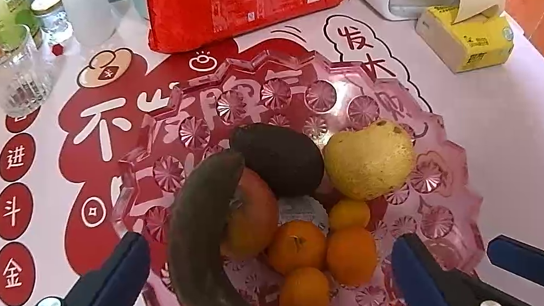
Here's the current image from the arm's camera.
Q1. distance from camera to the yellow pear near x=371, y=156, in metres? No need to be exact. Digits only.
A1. 0.24

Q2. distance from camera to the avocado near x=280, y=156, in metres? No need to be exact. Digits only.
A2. 0.26

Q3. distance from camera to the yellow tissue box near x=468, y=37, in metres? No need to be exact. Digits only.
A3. 0.38

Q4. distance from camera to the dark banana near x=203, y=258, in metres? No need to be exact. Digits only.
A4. 0.18

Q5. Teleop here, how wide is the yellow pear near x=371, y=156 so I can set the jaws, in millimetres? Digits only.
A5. 72

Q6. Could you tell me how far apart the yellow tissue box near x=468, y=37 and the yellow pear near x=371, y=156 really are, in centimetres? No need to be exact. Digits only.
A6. 29

